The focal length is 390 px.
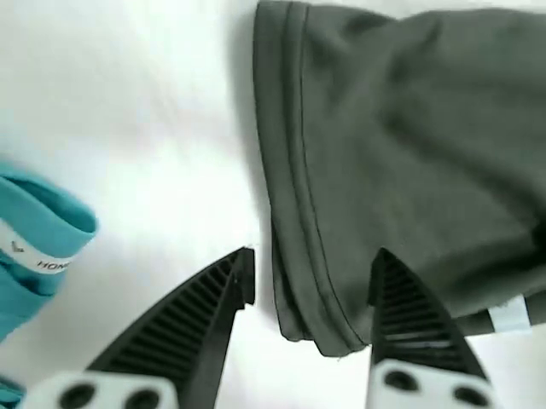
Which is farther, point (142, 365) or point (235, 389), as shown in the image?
point (235, 389)

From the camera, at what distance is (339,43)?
15.8cm

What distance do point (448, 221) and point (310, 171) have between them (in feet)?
0.23

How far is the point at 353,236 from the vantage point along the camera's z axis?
182 mm

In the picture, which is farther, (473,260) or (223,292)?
(473,260)

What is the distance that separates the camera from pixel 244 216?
0.565 feet

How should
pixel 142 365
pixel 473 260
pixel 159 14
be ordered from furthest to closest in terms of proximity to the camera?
pixel 473 260 > pixel 159 14 > pixel 142 365

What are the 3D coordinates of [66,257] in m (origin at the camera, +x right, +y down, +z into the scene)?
(-0.082, 0.024, 0.163)

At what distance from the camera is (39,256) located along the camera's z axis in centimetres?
15.8

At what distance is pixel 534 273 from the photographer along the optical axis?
0.599ft

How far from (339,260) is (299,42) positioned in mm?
98

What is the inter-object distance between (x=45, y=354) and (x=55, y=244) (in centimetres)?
9.1

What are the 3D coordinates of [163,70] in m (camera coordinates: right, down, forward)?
(-0.037, -0.048, 0.144)

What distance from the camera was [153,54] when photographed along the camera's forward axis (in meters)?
0.14

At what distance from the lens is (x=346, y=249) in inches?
7.17

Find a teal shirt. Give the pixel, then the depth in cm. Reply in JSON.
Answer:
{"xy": [35, 239], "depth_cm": 15.5}

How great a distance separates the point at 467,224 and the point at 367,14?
0.11 meters

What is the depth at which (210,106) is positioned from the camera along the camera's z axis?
151 mm
